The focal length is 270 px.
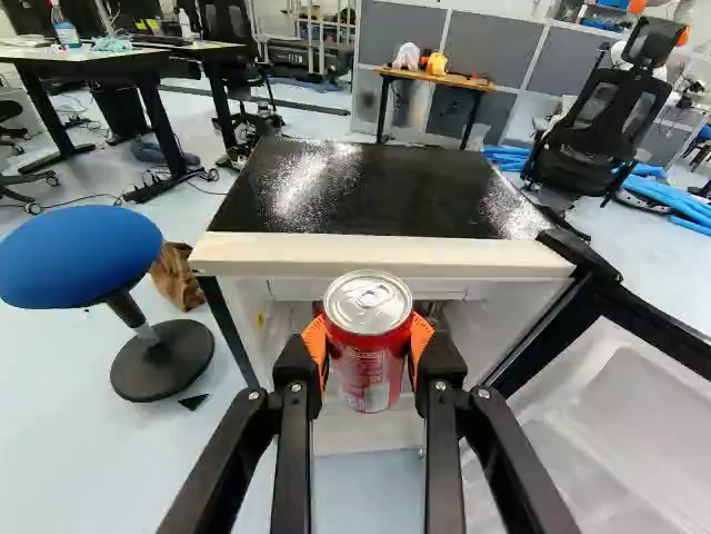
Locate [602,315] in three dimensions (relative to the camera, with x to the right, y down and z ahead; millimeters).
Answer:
(276, 44, 306)

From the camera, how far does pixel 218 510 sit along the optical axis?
0.086 meters

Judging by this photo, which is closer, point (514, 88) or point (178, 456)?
point (178, 456)

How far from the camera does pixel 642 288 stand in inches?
63.97

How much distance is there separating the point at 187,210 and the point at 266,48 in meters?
4.418

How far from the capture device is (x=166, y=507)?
0.701 meters

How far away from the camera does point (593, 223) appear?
217.3 cm

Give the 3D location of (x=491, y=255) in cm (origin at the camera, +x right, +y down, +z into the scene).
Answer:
(14.8, -2.7, 31.3)

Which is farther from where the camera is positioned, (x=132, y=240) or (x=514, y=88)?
(x=514, y=88)

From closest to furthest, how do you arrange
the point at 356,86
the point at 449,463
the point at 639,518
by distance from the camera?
the point at 449,463, the point at 639,518, the point at 356,86

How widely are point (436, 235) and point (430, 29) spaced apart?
3.120 metres

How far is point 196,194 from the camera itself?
1.865 m

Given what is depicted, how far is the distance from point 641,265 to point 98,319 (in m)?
3.134

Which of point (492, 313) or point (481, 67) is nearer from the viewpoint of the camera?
point (492, 313)

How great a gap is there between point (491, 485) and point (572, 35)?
140.14 inches

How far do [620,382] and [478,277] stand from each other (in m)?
0.201

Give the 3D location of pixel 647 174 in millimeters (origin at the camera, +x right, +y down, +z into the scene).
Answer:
(2912, -1074, 2671)

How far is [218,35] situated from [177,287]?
214.6cm

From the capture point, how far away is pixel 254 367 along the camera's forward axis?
419 mm

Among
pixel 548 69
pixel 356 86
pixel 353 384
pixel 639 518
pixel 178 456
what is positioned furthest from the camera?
pixel 356 86

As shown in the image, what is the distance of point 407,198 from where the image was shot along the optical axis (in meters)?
0.397

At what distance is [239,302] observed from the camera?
0.315 metres

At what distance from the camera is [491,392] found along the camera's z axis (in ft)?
0.404
